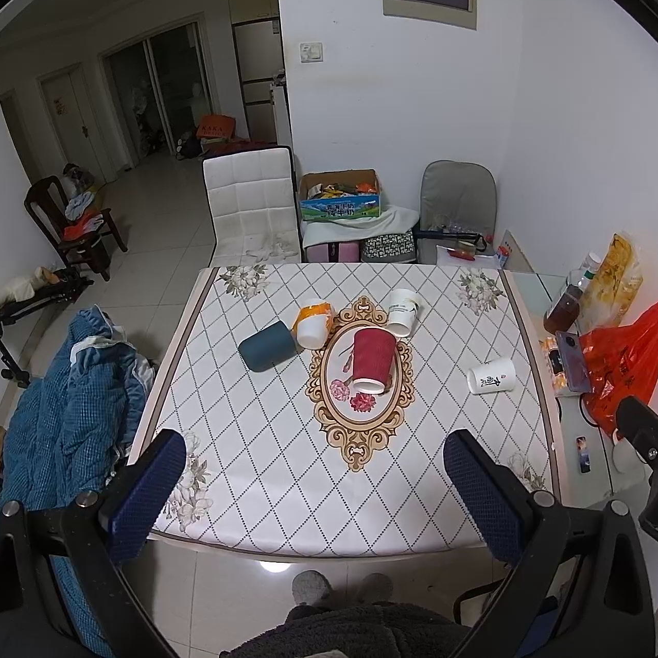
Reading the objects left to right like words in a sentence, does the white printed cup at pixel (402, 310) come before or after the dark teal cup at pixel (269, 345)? after
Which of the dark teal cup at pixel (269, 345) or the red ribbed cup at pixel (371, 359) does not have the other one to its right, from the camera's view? the red ribbed cup
